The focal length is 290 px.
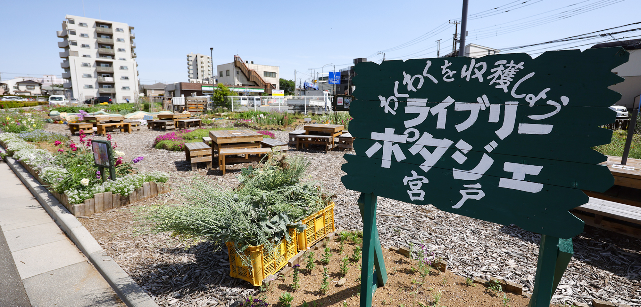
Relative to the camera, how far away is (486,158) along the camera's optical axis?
1747 mm

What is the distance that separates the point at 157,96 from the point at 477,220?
166ft

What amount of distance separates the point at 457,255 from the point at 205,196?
284 cm

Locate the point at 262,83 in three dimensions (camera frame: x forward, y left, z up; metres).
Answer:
(53.56, 10.78, 12.99)

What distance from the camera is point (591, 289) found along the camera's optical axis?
276 cm

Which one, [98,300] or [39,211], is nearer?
[98,300]

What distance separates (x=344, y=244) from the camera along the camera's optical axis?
11.4ft

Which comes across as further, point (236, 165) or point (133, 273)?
point (236, 165)

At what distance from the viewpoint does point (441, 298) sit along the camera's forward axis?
255 centimetres

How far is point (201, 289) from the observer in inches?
108

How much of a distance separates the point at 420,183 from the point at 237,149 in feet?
18.6

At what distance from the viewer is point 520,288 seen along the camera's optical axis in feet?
8.66

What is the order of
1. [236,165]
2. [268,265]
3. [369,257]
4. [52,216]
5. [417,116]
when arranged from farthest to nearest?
[236,165] → [52,216] → [268,265] → [369,257] → [417,116]

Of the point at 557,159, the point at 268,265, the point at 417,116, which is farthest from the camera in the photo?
the point at 268,265

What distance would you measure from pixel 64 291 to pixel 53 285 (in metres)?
0.24

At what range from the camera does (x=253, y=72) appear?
5278 centimetres

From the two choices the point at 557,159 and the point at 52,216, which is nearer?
the point at 557,159

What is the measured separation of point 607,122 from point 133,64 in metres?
63.3

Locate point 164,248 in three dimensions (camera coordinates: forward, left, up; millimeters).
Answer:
(3533, 1917, -1168)

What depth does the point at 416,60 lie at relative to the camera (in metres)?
1.90

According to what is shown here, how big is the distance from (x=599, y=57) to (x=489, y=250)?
105 inches

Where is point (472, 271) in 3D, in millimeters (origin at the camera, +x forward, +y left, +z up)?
(2994, -1581, -1234)

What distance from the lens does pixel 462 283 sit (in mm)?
2779
